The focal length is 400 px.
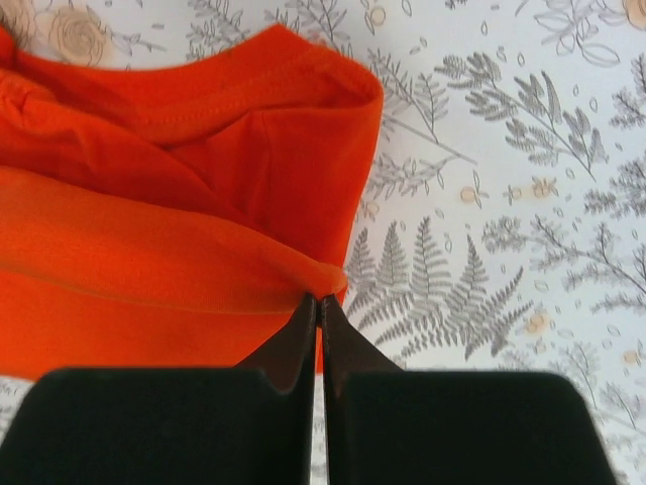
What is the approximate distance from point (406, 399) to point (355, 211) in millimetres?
196

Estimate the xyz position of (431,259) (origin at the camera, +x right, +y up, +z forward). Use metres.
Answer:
(0.068, -0.008, 0.249)

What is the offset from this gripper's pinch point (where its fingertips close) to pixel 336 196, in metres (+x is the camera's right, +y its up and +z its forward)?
(0.009, 0.046, 0.065)

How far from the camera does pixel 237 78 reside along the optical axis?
200 millimetres

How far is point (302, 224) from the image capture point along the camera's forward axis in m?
0.22

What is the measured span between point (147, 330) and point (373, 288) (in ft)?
0.46

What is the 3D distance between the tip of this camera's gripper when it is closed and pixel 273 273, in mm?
23

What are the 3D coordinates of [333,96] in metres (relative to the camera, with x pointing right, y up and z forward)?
(0.005, 0.076, 0.200)

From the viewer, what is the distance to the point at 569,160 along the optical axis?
21.9cm

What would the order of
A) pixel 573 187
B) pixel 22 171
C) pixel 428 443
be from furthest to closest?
pixel 573 187
pixel 22 171
pixel 428 443

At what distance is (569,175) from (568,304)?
9.0cm

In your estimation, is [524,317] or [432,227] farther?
[524,317]

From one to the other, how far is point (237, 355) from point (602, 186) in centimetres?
23.0

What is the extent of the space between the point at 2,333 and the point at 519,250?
318 mm

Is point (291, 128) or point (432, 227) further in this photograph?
point (432, 227)

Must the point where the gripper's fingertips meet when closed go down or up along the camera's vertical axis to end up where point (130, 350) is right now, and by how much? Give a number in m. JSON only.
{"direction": "down", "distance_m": 0.040}

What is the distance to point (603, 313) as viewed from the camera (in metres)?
0.26

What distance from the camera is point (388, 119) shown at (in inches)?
8.39

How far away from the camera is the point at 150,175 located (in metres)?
0.21

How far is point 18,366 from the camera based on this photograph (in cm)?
24.6

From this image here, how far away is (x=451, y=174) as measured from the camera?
22.5cm

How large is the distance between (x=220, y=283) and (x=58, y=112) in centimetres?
12.7

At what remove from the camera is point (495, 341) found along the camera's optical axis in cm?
27.4

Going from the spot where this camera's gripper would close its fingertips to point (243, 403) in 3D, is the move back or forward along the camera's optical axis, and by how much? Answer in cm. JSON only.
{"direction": "back", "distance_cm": 11.7}

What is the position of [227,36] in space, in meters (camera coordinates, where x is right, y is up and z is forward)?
(-0.048, 0.106, 0.198)

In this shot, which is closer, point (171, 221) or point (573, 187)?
point (171, 221)

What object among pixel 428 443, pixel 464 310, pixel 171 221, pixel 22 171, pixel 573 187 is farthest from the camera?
pixel 464 310
